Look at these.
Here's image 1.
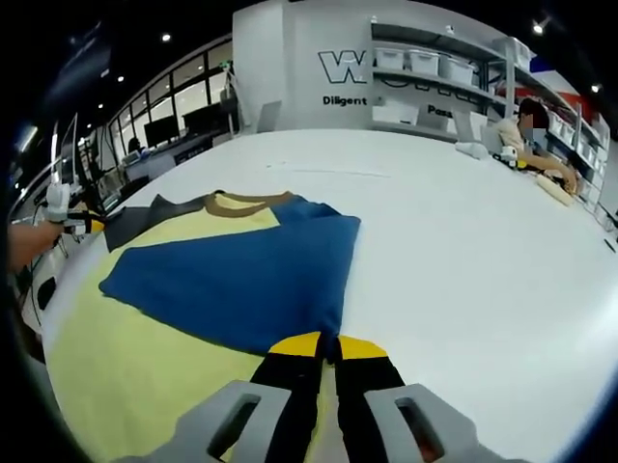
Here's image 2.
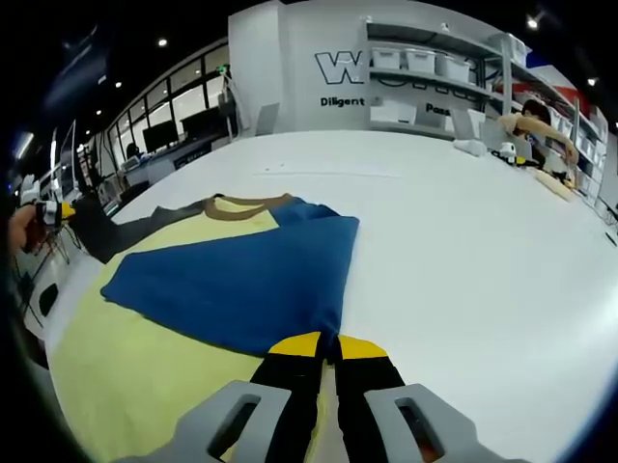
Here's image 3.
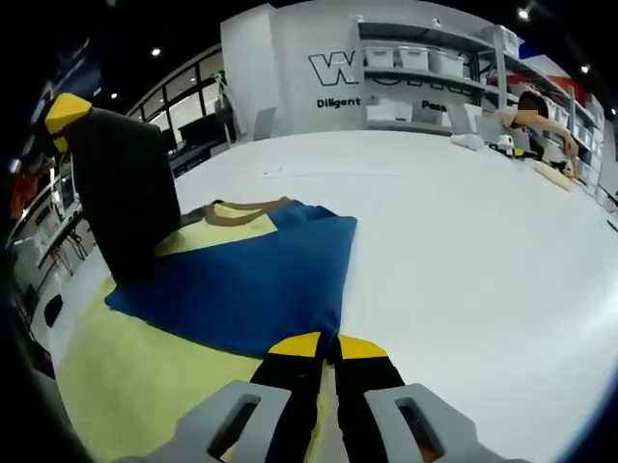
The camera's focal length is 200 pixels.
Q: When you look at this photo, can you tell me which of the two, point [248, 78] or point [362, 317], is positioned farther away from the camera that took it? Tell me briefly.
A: Point [248, 78], it's more distant.
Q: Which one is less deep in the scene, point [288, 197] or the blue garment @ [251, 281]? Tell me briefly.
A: Looks like the blue garment @ [251, 281].
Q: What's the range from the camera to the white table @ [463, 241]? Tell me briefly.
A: Around 17.6 centimetres.
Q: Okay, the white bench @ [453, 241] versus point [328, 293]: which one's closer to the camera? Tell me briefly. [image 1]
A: Point [328, 293] is in front.
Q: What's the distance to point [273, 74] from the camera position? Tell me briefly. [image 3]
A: The depth is 167.7 centimetres.
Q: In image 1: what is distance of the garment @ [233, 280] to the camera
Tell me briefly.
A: It's 15.6 centimetres away.
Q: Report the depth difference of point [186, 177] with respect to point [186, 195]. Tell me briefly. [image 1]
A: Close to 10.0 centimetres.
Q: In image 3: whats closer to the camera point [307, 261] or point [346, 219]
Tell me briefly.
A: Point [307, 261].
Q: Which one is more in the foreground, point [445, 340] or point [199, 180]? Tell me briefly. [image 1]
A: Point [445, 340] is nearer the lens.
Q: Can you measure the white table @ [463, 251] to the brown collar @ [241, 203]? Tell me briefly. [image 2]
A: Close to 28.5 centimetres.
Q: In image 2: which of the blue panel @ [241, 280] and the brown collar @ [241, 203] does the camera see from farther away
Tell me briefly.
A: Probably the brown collar.
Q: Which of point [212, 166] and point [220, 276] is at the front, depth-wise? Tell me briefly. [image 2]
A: Point [220, 276], by the look of it.
